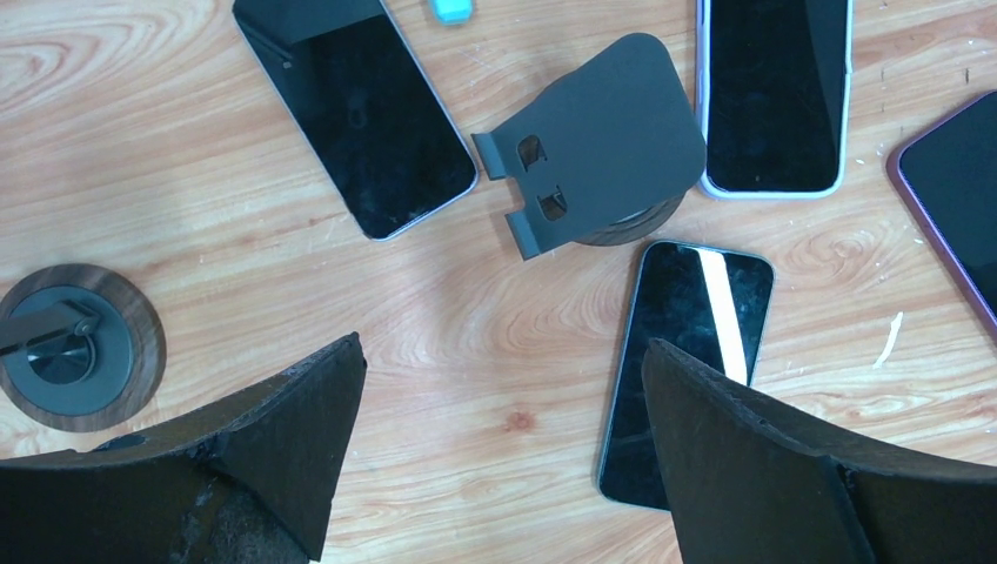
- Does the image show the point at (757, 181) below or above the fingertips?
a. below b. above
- b. above
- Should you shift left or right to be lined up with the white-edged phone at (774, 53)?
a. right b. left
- a. right
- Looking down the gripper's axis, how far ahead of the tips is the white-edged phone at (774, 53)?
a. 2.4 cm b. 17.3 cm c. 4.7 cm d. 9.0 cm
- b. 17.3 cm
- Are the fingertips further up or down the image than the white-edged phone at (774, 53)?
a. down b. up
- a. down
